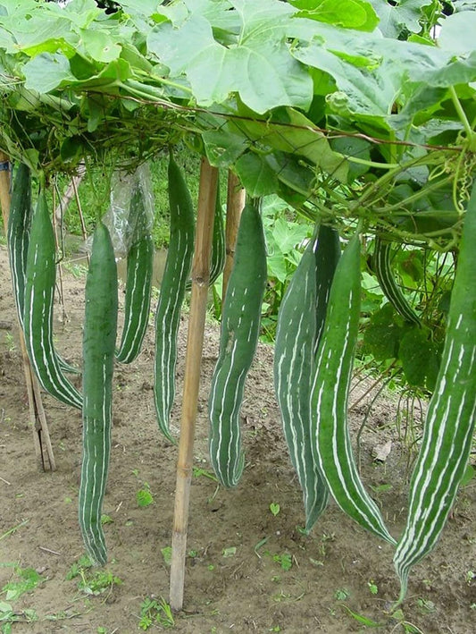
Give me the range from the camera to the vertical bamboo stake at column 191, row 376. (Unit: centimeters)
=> In camera coordinates, the vertical bamboo stake at column 191, row 376 has a depth of 171.3 centimeters.
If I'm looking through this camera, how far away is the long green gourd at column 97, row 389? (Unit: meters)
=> The depth of the long green gourd at column 97, row 389 is 1.655 meters.
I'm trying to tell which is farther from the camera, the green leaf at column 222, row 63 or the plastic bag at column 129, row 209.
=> Measured from the camera, the farther of the green leaf at column 222, row 63 and the plastic bag at column 129, row 209 is the plastic bag.
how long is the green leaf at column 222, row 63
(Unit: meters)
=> The length of the green leaf at column 222, row 63 is about 0.199 meters.
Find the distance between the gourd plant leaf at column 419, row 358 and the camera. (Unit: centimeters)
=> The distance from the camera to the gourd plant leaf at column 419, row 358 is 190.3 centimeters.
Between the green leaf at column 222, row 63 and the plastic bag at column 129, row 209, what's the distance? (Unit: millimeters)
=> The vector from the green leaf at column 222, row 63 to the plastic bag at column 129, row 209 has a length of 616 millimeters.
